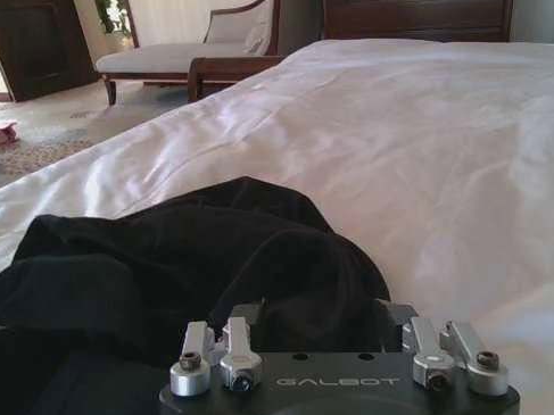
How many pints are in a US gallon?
There are 8 US pints in a US gallon.
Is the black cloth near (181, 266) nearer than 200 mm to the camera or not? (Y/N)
N
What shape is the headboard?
The visible part of the headboard looks roughly rectangular.
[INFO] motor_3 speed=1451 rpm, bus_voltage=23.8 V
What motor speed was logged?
The logged motor speed was 1451 rpm.
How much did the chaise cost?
Can't tell from the photo.
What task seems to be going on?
A gripper seems to be handling or about to pick up a dark cloth item on a bed.
